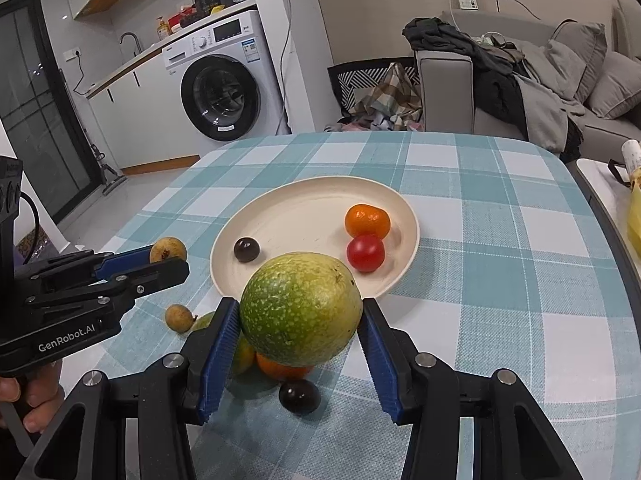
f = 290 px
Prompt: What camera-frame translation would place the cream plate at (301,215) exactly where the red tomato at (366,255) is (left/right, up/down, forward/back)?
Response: 5.1 centimeters right, 3.9 centimeters down, 9.7 centimeters back

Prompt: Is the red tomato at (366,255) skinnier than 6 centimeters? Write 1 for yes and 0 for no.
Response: 1

